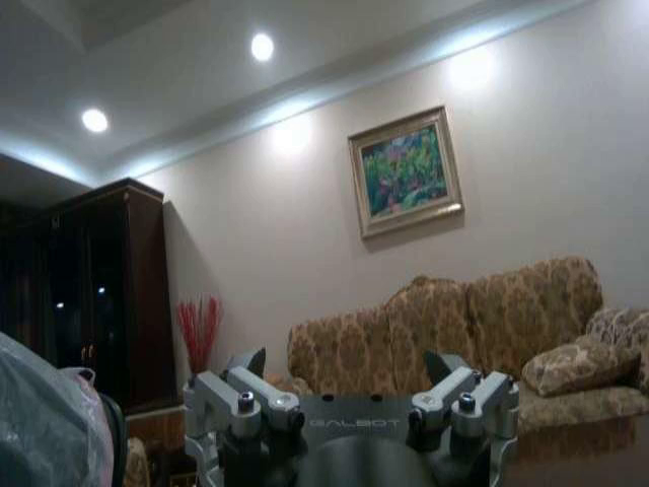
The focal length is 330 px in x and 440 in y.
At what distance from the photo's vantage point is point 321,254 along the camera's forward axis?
9.035ft

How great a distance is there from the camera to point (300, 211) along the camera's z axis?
111.59 inches

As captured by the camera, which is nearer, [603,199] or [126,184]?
[603,199]

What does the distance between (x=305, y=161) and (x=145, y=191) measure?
4.715 feet

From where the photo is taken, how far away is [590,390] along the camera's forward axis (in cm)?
151.2

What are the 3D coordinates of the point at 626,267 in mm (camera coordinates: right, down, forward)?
(2052, 89, 2243)

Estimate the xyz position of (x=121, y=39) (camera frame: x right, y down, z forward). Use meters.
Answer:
(-1.380, -1.061, 2.198)

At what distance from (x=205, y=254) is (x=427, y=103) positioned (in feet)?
7.09

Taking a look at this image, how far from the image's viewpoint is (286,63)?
273.9 cm

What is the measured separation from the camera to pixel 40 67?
2.25 meters

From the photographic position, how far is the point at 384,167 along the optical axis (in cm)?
268.7

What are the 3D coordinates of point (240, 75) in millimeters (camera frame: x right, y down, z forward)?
(-720, -1093, 2751)

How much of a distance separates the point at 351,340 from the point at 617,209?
1.98 metres

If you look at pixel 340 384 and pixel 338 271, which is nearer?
pixel 340 384

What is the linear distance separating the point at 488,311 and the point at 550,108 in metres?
1.31

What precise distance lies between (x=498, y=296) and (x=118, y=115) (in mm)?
3198

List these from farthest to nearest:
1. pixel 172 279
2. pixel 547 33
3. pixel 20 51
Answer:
pixel 172 279
pixel 547 33
pixel 20 51

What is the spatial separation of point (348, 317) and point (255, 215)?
1.13 meters

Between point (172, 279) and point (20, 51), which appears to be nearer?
point (20, 51)

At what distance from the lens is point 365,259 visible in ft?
8.75

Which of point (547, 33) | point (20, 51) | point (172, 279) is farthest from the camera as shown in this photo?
point (172, 279)

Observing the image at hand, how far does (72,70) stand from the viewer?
91.90 inches

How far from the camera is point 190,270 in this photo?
3030 mm
